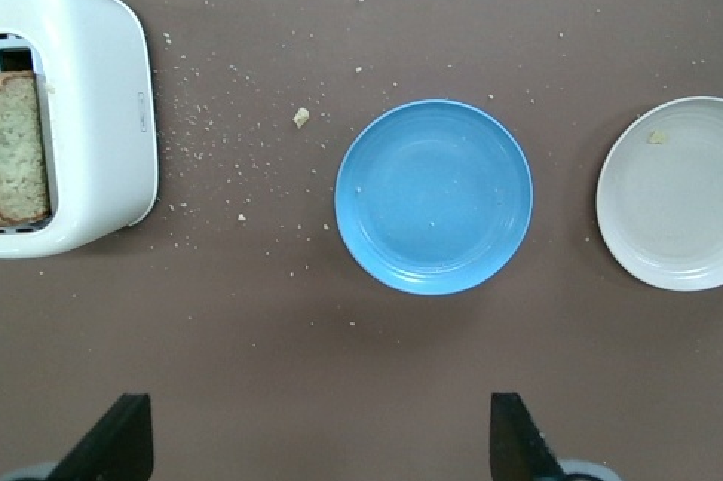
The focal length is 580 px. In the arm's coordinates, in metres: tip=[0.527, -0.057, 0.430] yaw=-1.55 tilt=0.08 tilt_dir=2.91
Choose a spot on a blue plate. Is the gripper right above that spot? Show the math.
Blue plate: pixel (432, 186)
Spot straight below the gripper: (358, 180)
Error right in the image ~ 0.075 m
Error up in the image ~ -0.009 m
Image right, in the arm's axes = (cos(yaw), sin(yaw)) = (cos(-1.55), sin(-1.55)) = (0.021, -1.000)
Image up, in the arm's axes = (-sin(yaw), cos(yaw)) = (1.000, 0.021)
Move = error right * image right + error up * image up = 0.075 * (0.021, -1.000) + (-0.009) * (1.000, 0.021) = (-0.007, -0.075) m
New position = tip + move = (0.527, -0.057) + (-0.007, -0.075) = (0.520, -0.132) m
Length of the move = sqrt((-0.007)**2 + (-0.075)**2) = 0.075 m
Lined up (within 0.02 m)? 0.075 >= 0.02, so no
